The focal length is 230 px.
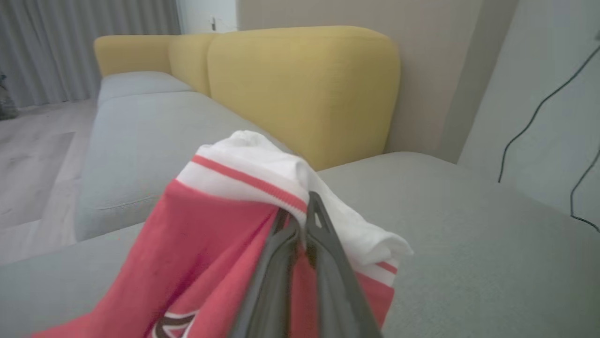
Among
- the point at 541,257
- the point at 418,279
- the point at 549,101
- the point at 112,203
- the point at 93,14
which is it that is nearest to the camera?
the point at 418,279

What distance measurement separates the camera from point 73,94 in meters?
2.64

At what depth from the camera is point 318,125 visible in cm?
67.0

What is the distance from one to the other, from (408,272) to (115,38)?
9.813 ft

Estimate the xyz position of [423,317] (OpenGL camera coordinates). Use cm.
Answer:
(13.2, -14.8, -24.1)

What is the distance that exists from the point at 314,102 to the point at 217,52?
2.748 feet

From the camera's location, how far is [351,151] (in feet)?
2.37

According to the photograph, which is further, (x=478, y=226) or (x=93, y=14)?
(x=93, y=14)

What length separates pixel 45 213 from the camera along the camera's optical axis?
90.8 cm

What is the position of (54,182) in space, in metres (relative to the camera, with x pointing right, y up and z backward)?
(-1.260, -0.018, -1.112)

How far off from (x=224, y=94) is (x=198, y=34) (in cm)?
73.9

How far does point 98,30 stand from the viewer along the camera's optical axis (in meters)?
2.54

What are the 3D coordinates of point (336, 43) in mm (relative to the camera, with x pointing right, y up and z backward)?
(94, 351, -587)

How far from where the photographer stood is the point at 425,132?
73.3 centimetres

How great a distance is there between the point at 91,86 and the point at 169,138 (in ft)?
10.38

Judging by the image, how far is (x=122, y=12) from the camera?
2.60m

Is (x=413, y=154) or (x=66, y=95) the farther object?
(x=66, y=95)

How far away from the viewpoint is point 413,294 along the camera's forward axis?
262mm

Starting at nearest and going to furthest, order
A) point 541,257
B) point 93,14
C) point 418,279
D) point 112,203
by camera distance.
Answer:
1. point 418,279
2. point 541,257
3. point 112,203
4. point 93,14

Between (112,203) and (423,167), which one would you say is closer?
(112,203)

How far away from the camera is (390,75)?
0.68 metres

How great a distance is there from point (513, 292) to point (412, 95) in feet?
2.04

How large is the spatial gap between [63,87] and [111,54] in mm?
1111
